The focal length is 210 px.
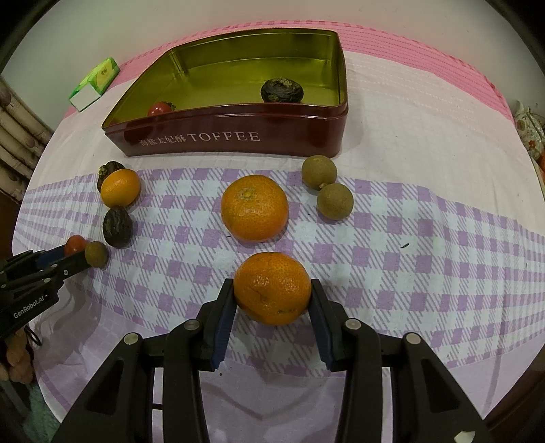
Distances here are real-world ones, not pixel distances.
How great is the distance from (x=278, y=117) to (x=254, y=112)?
1.6 centimetres

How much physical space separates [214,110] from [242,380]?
0.594 ft

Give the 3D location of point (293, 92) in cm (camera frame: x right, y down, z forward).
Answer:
(2.0, -12.3, 15.6)

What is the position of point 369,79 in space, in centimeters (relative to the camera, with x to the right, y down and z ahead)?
(11.9, -18.4, 18.3)

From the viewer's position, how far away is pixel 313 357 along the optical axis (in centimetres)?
11.0

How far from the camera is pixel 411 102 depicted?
0.167 m

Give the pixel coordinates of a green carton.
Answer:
(95,83)

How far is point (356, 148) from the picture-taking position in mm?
154

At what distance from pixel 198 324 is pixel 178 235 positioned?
91mm

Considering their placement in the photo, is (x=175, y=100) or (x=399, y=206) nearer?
(x=399, y=206)

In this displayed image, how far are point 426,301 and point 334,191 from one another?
0.102m

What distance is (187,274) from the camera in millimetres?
140

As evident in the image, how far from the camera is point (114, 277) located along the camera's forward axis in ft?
0.482

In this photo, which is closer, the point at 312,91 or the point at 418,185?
the point at 418,185

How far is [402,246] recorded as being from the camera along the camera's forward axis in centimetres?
12.6

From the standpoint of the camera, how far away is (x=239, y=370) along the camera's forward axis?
115mm

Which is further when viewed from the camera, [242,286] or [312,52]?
[312,52]

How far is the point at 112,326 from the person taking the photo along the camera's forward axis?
13.4 cm
